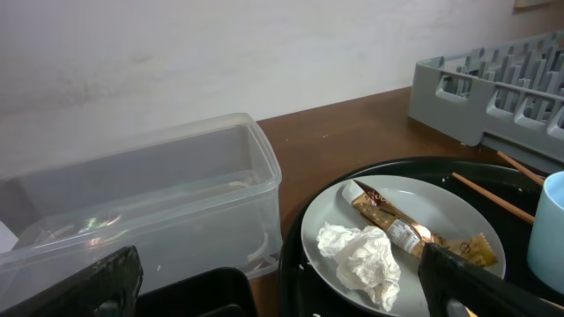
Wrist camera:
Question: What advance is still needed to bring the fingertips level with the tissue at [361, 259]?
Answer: around 113 millimetres

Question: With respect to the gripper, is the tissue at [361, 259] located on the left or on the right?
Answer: right

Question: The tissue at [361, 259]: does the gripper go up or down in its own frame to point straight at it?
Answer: down

